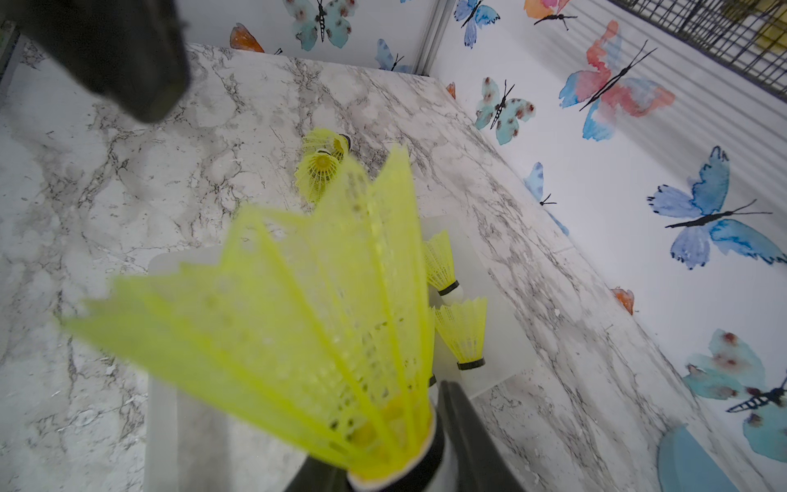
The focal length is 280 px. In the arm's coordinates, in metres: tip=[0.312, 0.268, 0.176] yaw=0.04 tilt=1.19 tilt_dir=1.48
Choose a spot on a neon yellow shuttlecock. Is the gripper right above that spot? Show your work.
Neon yellow shuttlecock: at (460, 323)
Where the gripper would land: (397, 401)
Offset right in the picture ≈ 0.103 m
Offset up in the picture ≈ 0.094 m
Picture right, in the arm's axes = (cos(yaw), sin(yaw)) = (cos(0.04), sin(0.04)) = (0.999, 0.040)
Picture up, in the arm's axes = (-sin(yaw), cos(yaw)) = (-0.040, 0.999)
Move = offset right × picture right + offset up × picture up = 0.103 × (0.999, 0.040) + 0.094 × (-0.040, 0.999) = (0.099, 0.098) m
Goal = tip + move = (0.312, 0.268) + (0.099, 0.098) = (0.411, 0.366) m
Distance to move = √(0.099² + 0.098²) = 0.139 m
Lined up (within 0.02 m)? 0.139 ≥ 0.02, so no
